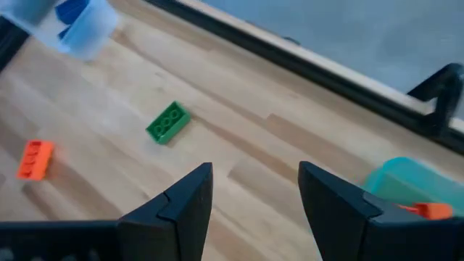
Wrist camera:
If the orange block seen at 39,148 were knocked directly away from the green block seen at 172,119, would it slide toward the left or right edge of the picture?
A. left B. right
A
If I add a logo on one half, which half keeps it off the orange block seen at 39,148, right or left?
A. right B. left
A
